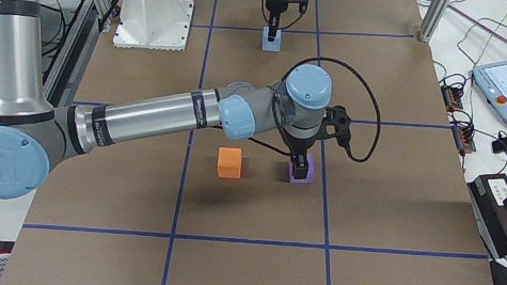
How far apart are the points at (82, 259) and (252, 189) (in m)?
0.466
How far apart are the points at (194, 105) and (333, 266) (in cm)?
54.5
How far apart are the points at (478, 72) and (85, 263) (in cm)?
144.2
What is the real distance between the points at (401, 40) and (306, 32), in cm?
34.6
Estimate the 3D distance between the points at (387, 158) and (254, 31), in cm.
66.6
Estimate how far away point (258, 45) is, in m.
1.410
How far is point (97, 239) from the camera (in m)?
1.016
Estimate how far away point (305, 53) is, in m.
1.397
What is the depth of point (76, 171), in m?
1.124
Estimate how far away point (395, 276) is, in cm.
96.5
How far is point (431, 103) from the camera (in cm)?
126.8
